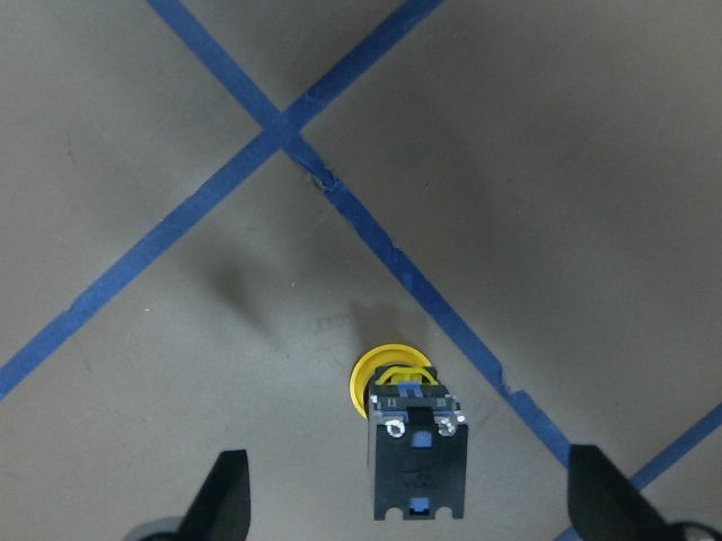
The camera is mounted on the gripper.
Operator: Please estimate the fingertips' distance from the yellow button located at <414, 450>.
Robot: About 0.5 centimetres.
